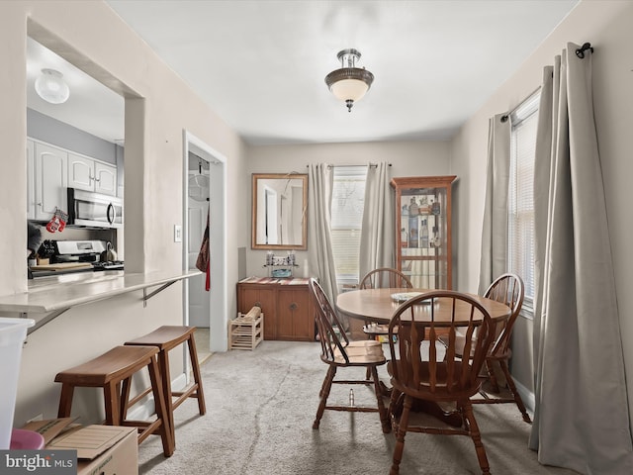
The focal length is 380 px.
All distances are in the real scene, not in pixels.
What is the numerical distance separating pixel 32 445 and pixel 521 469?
2.10 m

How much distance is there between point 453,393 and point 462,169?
9.76ft

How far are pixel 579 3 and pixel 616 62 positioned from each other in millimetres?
510

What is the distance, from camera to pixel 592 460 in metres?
1.79

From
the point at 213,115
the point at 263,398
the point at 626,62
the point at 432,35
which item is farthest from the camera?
the point at 213,115

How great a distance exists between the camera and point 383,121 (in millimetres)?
3936

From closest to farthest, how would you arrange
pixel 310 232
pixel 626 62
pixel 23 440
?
1. pixel 23 440
2. pixel 626 62
3. pixel 310 232

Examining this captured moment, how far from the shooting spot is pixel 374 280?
170 inches

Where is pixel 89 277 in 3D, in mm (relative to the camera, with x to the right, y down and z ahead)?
(-1427, 252, 2359)

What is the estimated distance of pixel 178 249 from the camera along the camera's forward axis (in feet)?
9.46

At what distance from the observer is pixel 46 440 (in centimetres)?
133

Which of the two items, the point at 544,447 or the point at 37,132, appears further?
the point at 37,132

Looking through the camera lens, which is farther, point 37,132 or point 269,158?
point 269,158

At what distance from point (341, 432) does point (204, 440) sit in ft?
2.65

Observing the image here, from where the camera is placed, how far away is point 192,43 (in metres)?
2.39

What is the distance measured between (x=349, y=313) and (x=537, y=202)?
1.29 metres

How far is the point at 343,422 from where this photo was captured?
7.84 feet

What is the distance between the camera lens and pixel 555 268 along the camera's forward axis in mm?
1957

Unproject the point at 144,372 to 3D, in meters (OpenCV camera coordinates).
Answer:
(-1.13, 0.89, 2.47)

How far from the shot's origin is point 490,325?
69.5 inches

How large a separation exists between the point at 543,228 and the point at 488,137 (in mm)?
1376

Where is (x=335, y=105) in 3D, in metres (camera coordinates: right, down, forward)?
(0.18, -1.21, 3.45)

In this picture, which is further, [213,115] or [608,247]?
[213,115]
